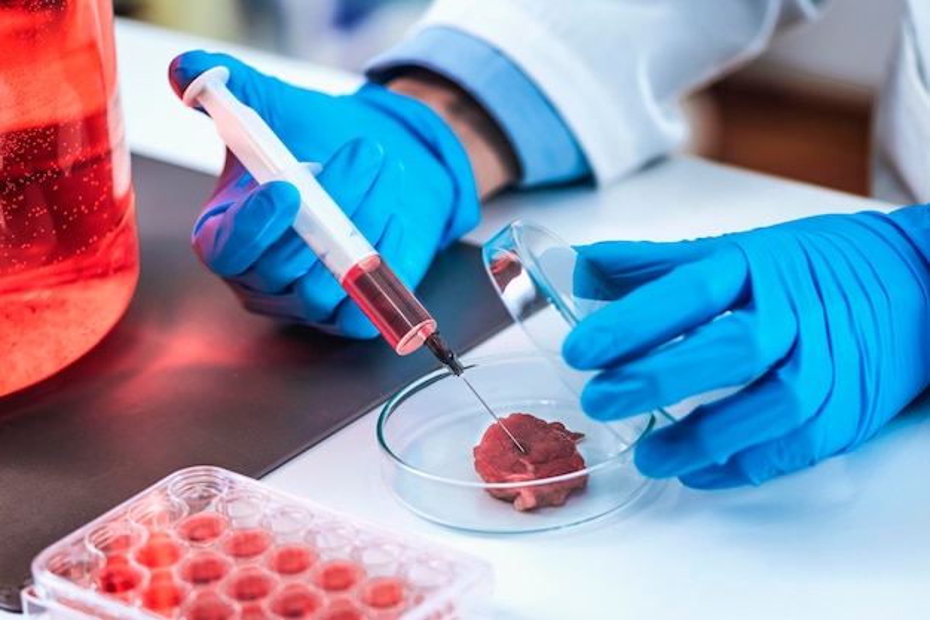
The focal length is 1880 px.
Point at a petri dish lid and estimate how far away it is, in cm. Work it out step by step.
Pixel: (544, 281)
Opposite edges: (495, 235), (584, 317)
Size in pixels = √((584 - 495)² + (317 - 235)²) = 121 px
Actual size ≈ 4.0 cm
Distance = focal length · actual size / size in pixels = 1880 · 4.0 / 121 = 62.1 cm
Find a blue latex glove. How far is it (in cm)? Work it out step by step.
Pixel: (360, 179)
Opposite edges: (199, 217), (470, 170)
Size in pixels = √((470 - 199)² + (217 - 170)²) = 275 px
Actual size ≈ 10.6 cm
Distance = focal length · actual size / size in pixels = 1880 · 10.6 / 275 = 72.5 cm
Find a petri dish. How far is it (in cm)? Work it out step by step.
Pixel: (461, 422)
Opposite edges: (378, 437), (630, 458)
Size in pixels = √((630 - 378)² + (458 - 437)²) = 253 px
Actual size ≈ 8.5 cm
Distance = focal length · actual size / size in pixels = 1880 · 8.5 / 253 = 63.2 cm
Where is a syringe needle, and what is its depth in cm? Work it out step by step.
Pixel: (459, 372)
Opposite edges: (430, 336), (525, 452)
Size in pixels = √((525 - 430)² + (452 - 336)²) = 150 px
Actual size ≈ 5.1 cm
Distance = focal length · actual size / size in pixels = 1880 · 5.1 / 150 = 63.9 cm
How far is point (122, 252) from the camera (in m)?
0.68
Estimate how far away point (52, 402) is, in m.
0.67
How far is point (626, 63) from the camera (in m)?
0.86
